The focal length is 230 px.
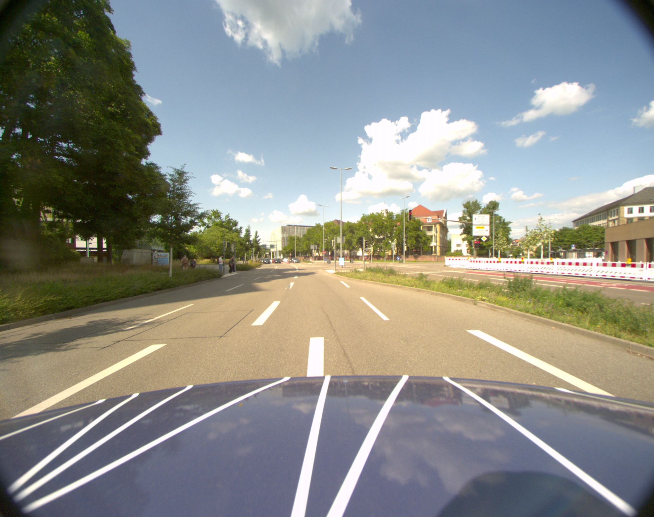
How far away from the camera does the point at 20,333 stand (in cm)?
574

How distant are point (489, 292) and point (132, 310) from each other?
493 inches

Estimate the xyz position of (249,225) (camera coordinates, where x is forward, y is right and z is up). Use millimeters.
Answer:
(32101, -10993, 5020)

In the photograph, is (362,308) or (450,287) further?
(450,287)

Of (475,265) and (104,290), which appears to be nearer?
(104,290)

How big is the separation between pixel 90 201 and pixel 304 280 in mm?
13372

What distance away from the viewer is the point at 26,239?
16.2 metres

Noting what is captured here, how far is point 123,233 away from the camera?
666 inches

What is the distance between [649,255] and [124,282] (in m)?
39.0

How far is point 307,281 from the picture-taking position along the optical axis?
50.4 feet

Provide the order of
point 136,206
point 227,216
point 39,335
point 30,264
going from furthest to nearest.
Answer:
point 227,216, point 30,264, point 136,206, point 39,335

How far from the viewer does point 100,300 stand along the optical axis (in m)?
8.23

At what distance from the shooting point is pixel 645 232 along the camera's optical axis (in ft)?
67.5

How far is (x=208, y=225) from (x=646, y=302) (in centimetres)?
7121

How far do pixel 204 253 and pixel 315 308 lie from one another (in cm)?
5696

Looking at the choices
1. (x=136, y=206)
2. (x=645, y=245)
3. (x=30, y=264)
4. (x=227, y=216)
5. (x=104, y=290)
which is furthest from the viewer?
(x=227, y=216)

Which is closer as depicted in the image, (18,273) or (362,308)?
(362,308)

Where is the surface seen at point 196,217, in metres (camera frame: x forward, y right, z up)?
(13.79, -7.92, 2.60)

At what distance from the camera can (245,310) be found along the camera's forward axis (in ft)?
24.9

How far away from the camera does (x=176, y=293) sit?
1160 cm

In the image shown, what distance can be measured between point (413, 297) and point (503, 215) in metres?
89.2

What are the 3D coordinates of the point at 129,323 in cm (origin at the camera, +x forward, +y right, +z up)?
(628, -544, -171)

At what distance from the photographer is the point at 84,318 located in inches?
277
